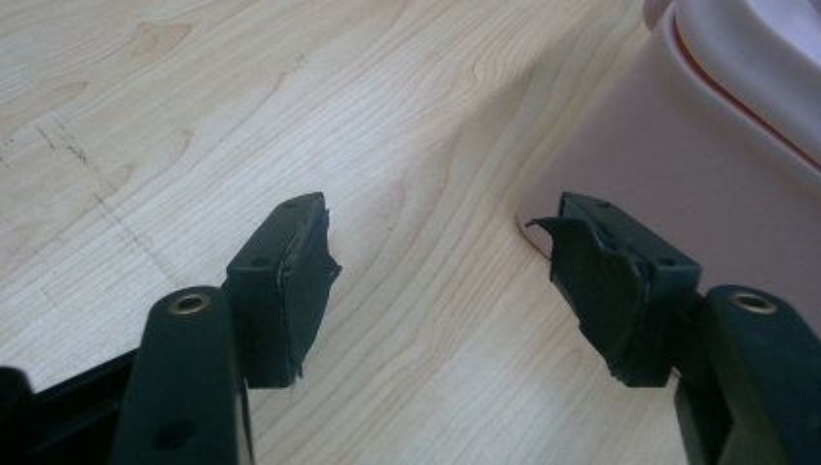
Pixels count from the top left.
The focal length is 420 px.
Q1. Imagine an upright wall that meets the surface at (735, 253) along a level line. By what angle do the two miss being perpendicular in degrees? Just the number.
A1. 87

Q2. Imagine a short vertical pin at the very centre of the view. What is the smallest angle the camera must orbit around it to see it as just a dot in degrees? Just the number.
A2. 26

